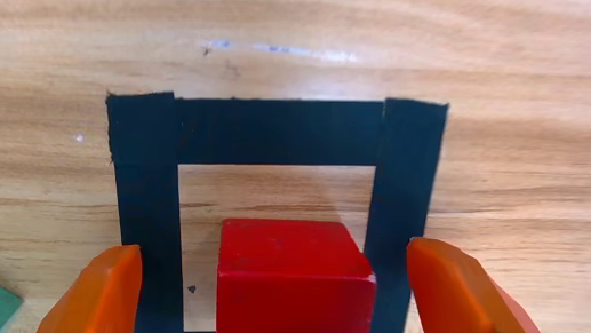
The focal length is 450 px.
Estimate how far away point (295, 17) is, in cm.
12.5
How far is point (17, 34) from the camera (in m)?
0.126
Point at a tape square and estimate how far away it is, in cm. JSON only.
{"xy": [148, 231], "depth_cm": 15.0}
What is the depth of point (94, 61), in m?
0.129
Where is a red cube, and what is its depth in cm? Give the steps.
Pixel: (290, 294)
Edges: (217, 295), (374, 300)
Size in the image = sqrt((374 - 217)^2 + (300 - 295)^2) = 157 px
Real size: about 3.8 cm
Depth = focal length * real size / size in the image = 450 * 3.8 / 157 = 10.9 cm
